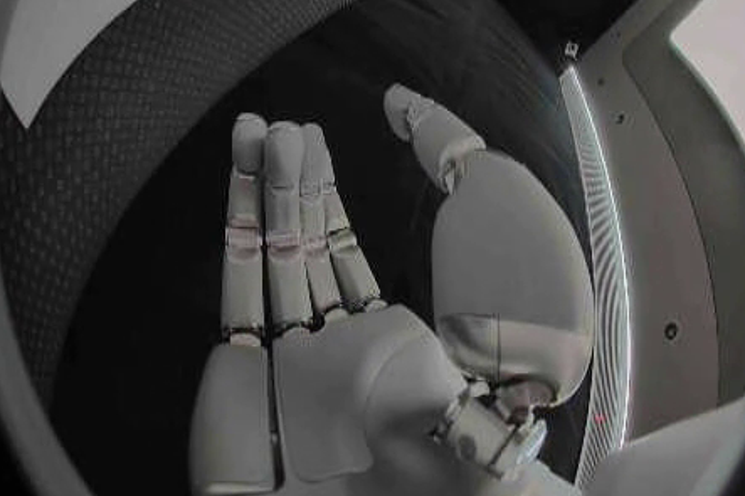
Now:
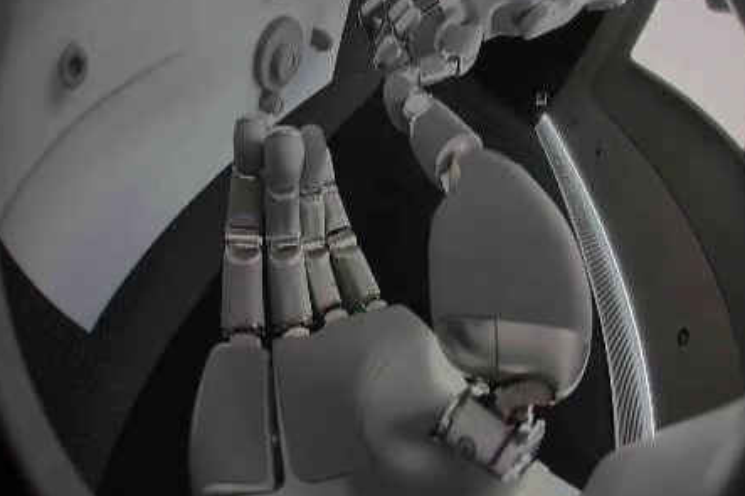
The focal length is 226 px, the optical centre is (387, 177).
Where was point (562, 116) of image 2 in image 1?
[590, 73]
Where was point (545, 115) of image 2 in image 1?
[572, 67]
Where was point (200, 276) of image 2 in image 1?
[185, 101]
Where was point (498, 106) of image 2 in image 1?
[525, 43]
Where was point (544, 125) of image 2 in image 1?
[569, 76]
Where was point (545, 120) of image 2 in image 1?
[571, 72]
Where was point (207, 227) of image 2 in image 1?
[200, 28]
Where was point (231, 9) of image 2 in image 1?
out of view
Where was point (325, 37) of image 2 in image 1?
out of view
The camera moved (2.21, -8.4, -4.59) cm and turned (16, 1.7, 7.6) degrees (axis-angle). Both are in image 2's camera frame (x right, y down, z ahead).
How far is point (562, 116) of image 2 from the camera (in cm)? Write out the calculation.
Match in image 1: (590, 73)
Lens distortion: too large to triangulate
Depth ~ 200.2 cm
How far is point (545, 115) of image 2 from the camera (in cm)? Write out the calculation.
Match in image 1: (572, 67)
Lens distortion: too large to triangulate
Depth ~ 234.4 cm
